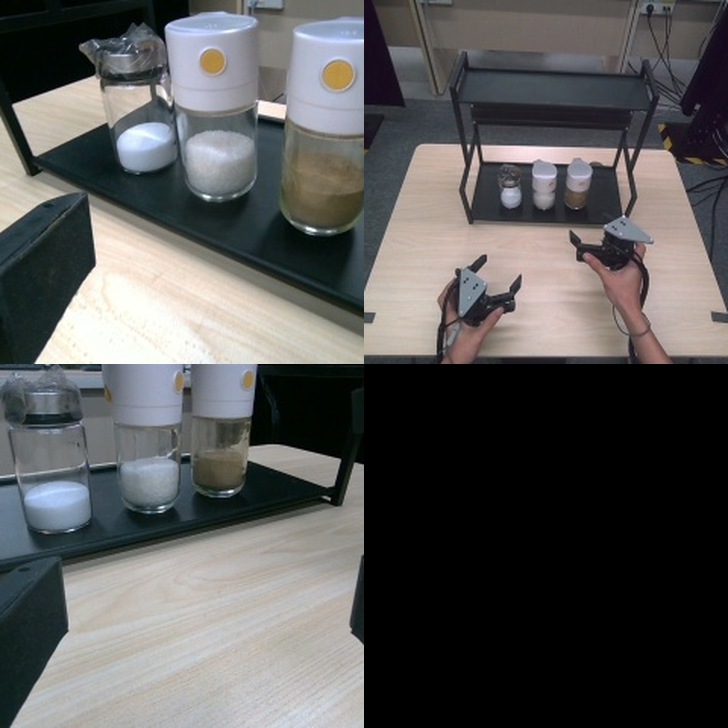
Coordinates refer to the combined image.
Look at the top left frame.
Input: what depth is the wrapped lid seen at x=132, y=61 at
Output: That's 0.252 m.
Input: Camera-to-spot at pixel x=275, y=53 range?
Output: I'd say 1.568 m.
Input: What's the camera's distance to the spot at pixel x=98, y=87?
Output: I'd say 0.562 m.
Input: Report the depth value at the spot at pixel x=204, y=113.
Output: It's about 0.216 m away.
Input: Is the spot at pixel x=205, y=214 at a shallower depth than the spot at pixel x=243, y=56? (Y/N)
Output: N.
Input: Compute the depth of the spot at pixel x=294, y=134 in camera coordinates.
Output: The depth is 0.190 m.
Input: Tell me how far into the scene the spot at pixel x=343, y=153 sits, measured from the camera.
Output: That's 0.178 m.
